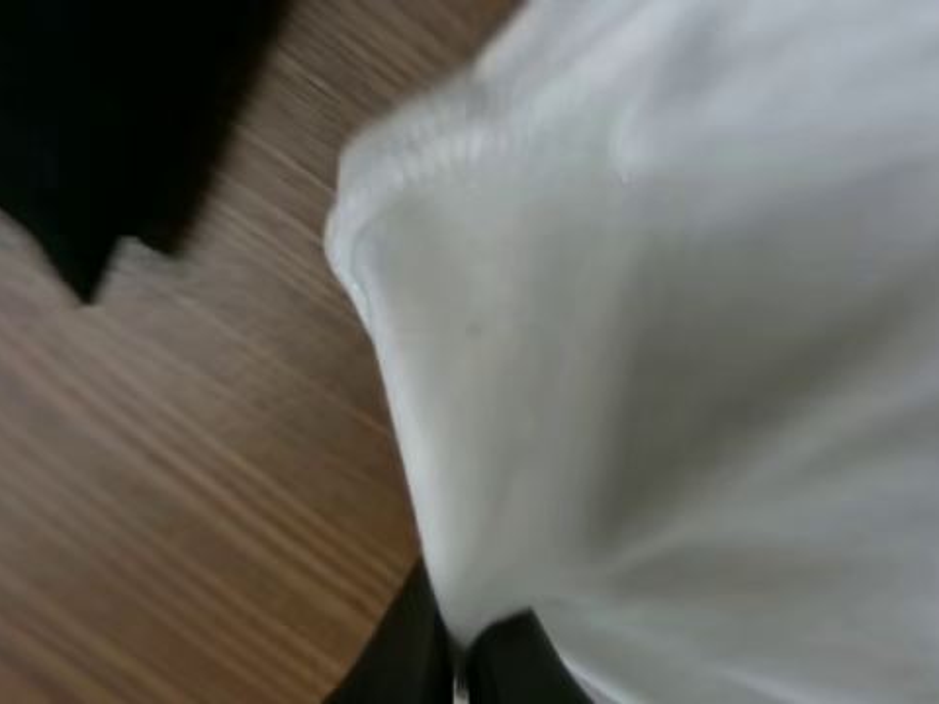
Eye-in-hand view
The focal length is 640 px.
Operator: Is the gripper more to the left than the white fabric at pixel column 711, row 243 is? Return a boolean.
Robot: True
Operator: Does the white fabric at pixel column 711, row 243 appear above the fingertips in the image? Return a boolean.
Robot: True.
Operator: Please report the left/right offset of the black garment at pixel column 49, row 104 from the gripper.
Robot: From here, 2.5 inches to the left.
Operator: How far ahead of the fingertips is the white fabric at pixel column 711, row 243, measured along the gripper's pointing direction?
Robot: 1.4 inches more.
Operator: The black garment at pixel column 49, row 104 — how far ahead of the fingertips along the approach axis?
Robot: About 1.2 inches, forward only.
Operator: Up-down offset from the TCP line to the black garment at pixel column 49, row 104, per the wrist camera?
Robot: Approximately 2.5 inches up.
